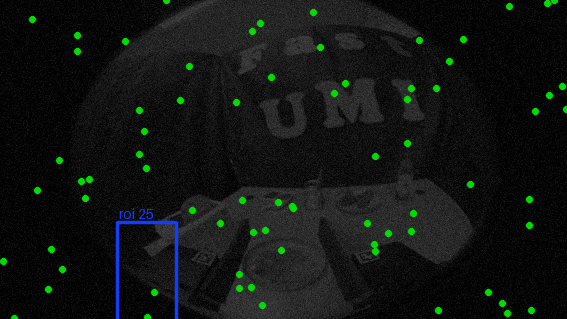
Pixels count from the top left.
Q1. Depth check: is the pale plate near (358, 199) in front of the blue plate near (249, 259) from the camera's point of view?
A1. No.

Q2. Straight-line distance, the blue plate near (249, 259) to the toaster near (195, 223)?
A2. Roughly 17.3 centimeters.

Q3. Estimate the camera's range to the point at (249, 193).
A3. Roughly 86.4 centimeters.

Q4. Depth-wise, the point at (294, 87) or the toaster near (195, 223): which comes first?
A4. The toaster near (195, 223).

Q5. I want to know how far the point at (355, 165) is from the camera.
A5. Roughly 79.6 centimeters.

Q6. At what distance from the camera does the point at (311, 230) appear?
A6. Roughly 43.7 centimeters.

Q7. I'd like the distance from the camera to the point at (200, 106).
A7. Roughly 82.3 centimeters.

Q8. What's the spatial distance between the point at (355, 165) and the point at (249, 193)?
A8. Roughly 67.1 centimeters.

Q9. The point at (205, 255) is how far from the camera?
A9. Roughly 6.2 centimeters.

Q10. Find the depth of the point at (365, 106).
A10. Roughly 68.1 centimeters.

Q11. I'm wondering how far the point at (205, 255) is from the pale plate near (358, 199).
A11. Roughly 60.3 centimeters.

